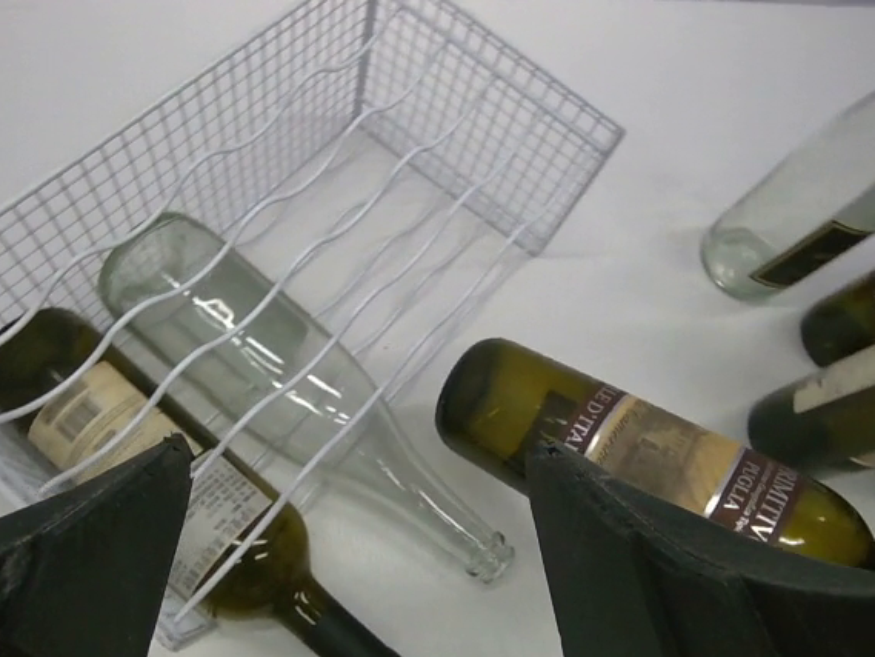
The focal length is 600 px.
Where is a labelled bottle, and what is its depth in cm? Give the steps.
Location: (808, 214)
Endpoints: (776, 164), (844, 252)
Size in the image = √((844 − 776)² + (252 − 164)²) = 111 px
Real size ≈ 8.2 cm
Distance from the camera = focal length × real size / size in the image = 600 × 8.2 / 111 = 44.3 cm
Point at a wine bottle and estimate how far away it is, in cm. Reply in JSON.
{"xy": [245, 370], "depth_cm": 35.3}
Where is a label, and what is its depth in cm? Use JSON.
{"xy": [832, 239], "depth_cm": 42.0}
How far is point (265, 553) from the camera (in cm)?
31.4
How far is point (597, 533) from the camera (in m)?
0.103
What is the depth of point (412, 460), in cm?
37.8
